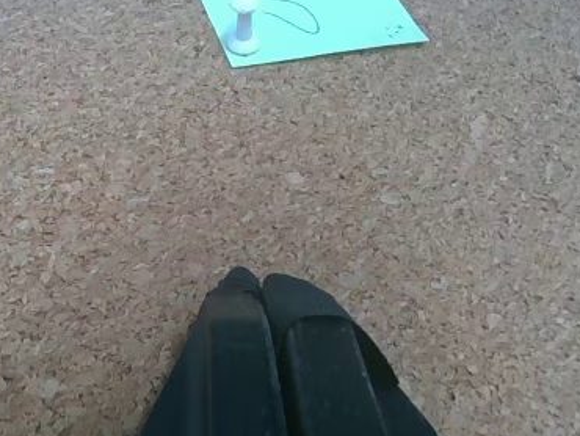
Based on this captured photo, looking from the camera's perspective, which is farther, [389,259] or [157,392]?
[389,259]

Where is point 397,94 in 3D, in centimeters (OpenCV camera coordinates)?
(2.4, -2.8, 14.6)

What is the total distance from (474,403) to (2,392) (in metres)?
0.075

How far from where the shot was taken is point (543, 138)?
144 millimetres

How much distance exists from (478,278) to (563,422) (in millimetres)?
28

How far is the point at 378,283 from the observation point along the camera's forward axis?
11.3 centimetres

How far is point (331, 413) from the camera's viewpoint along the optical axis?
0.206ft

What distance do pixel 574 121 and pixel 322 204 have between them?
68 millimetres

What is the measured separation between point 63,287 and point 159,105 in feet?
0.159

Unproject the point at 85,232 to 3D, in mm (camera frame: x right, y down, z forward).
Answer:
(-37, 3, 108)

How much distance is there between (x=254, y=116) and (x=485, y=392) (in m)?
0.071

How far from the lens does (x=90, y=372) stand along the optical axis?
0.093 meters

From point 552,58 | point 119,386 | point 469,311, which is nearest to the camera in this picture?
point 119,386

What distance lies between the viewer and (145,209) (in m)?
0.114

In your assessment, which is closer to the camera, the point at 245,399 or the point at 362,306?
the point at 245,399

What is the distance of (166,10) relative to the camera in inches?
6.00

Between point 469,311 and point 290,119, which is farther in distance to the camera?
point 290,119

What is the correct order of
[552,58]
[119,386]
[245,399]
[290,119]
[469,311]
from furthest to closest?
[552,58]
[290,119]
[469,311]
[119,386]
[245,399]

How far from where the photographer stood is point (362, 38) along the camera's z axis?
157 millimetres

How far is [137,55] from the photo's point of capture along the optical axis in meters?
0.140

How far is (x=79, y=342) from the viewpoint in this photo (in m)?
0.095

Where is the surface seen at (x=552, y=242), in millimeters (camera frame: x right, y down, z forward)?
(51, 5, 126)

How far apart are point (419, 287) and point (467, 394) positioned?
21 millimetres
